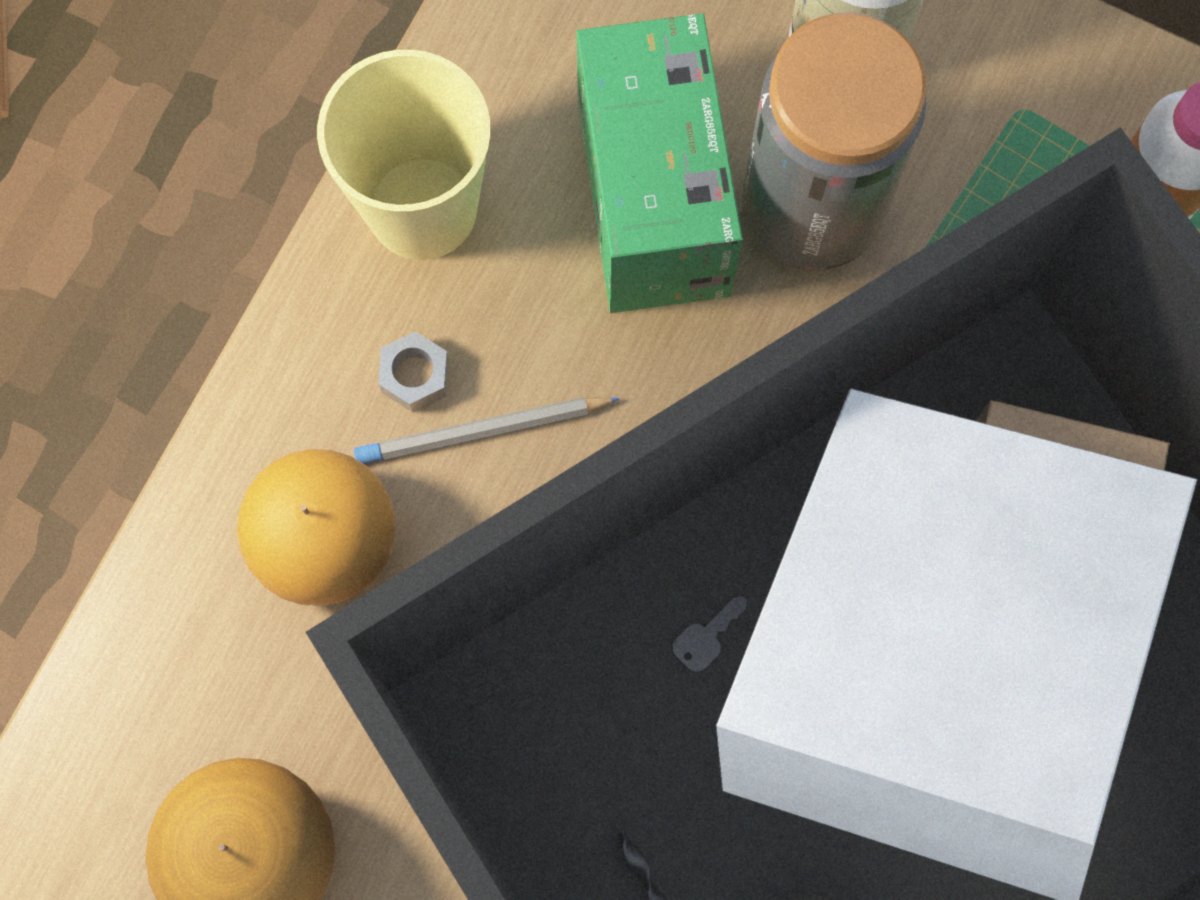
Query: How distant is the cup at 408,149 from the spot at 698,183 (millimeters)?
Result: 165 mm or so.
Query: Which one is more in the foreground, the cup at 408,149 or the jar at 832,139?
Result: The jar.
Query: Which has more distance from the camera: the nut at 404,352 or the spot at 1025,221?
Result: The farther one is the nut at 404,352.
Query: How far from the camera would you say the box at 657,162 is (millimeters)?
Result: Roughly 940 mm.
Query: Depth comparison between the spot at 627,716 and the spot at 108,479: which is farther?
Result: The spot at 108,479.
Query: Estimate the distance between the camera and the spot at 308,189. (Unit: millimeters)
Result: Approximately 1894 mm.
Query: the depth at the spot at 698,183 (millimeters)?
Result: Approximately 938 mm.
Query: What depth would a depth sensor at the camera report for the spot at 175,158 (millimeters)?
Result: Approximately 1901 mm.
